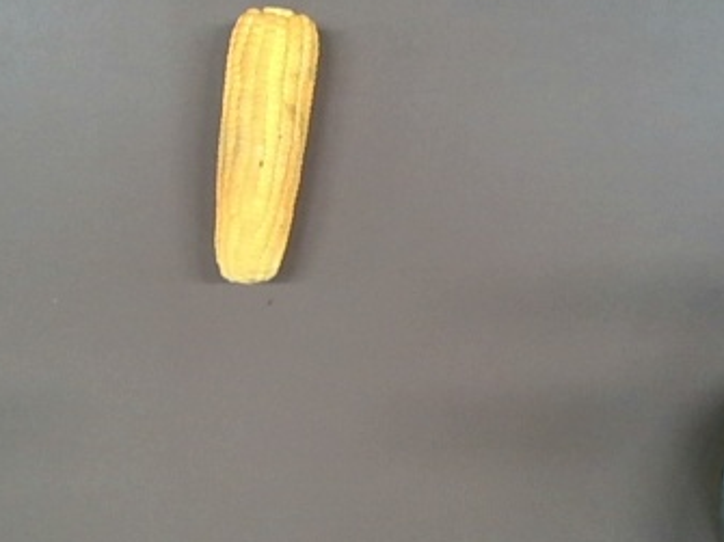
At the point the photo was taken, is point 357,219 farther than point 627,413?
No

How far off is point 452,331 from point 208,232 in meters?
0.167

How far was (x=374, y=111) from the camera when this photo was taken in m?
0.509

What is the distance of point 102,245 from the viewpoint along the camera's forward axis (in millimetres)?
515

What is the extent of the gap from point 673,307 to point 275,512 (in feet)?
0.960

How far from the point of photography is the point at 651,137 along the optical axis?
20.52 inches

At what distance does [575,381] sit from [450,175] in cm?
15.9

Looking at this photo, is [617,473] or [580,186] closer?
[580,186]

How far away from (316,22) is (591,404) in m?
0.300

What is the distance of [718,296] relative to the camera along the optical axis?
544mm

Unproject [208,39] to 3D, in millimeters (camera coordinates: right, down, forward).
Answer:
(-92, -137, 496)

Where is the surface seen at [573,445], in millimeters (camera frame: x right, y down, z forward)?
(140, 116, 559)

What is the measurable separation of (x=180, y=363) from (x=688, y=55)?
368mm

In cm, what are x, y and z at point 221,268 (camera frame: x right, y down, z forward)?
(-8.3, -0.1, 49.2)

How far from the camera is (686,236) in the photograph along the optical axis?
1.755 feet

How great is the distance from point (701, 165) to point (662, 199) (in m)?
0.032

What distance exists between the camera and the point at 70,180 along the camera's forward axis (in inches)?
19.94

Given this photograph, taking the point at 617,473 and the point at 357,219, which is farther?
the point at 617,473

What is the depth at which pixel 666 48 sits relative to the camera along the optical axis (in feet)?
1.678

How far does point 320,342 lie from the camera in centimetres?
53.5

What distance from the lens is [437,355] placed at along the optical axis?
54.1 cm
